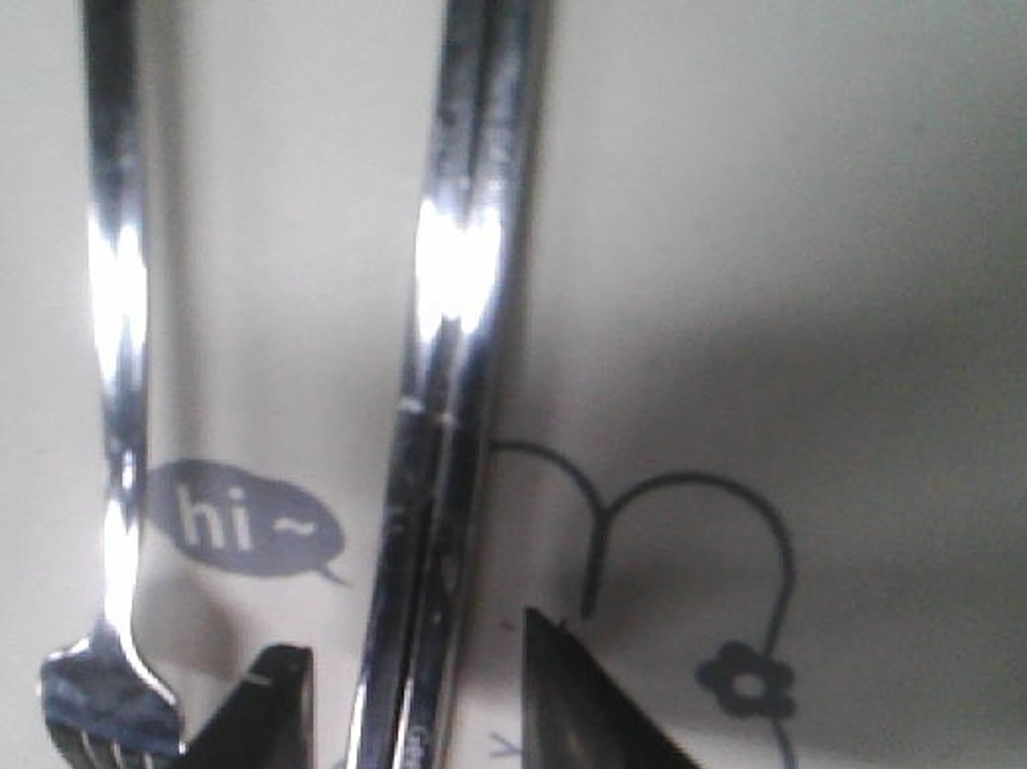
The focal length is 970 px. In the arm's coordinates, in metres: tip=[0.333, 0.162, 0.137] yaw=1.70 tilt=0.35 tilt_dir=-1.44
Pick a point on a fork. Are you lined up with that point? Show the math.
Fork: at (115, 395)
Going straight down, the gripper lands at: (474, 635)
Gap right in the image ≈ -0.050 m
Gap up in the image ≈ 0.032 m
Image right, in the arm's axes = (cos(yaw), sin(yaw)) = (cos(1.70), sin(1.70)) = (-0.129, 0.992)
Image up, in the arm's axes = (-sin(yaw), cos(yaw)) = (-0.992, -0.129)
Move = gap right × image right + gap up × image up = -0.050 × (-0.129, 0.992) + 0.032 × (-0.992, -0.129) = (-0.025, -0.054) m
Goal = tip + move = (0.333, 0.162) + (-0.025, -0.054) = (0.308, 0.108) m
Length of the move = √((-0.025)² + (-0.054)²) = 0.060 m
Lined up (within 0.02 m)? 0.060 ≥ 0.02, so no
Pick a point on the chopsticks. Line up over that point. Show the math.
Chopsticks: at (440, 434)
Going straight down, the gripper lands at: (474, 635)
Gap right in the image ≈ -0.004 m
Gap up in the image ≈ 0.030 m
Image right, in the arm's axes = (cos(yaw), sin(yaw)) = (cos(1.70), sin(1.70)) = (-0.129, 0.992)
Image up, in the arm's axes = (-sin(yaw), cos(yaw)) = (-0.992, -0.129)
Move = gap right × image right + gap up × image up = -0.004 × (-0.129, 0.992) + 0.030 × (-0.992, -0.129) = (-0.029, -0.008) m
Goal = tip + move = (0.333, 0.162) + (-0.029, -0.008) = (0.304, 0.154) m
Length of the move = √((-0.029)² + (-0.008)²) = 0.030 m
Already lined up (within 0.02 m)? 0.030 ≥ 0.02, so no
